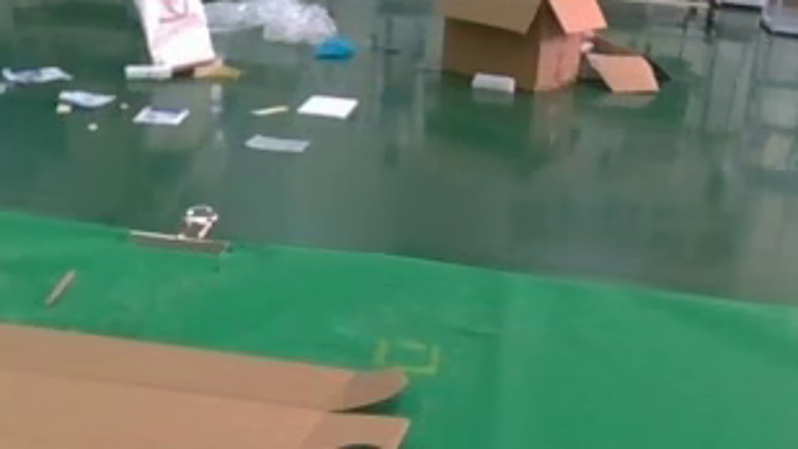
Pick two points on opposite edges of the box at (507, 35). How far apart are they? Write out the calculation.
True span: about 57.3 cm
Edge pixels: (444, 27), (582, 46)
Span in the image = sqrt((582 - 444)^2 + (46 - 27)^2) = 139 px
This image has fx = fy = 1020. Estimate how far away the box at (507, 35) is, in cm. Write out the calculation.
Depth = focal length * true span / span in the image = 1020 * 57.3 / 139 = 420.5 cm
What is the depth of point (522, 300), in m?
0.72
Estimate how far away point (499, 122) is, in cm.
365.4
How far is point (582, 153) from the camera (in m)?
3.45
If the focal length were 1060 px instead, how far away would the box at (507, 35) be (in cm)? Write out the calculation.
Depth = focal length * true span / span in the image = 1060 * 57.3 / 139 = 437.0 cm
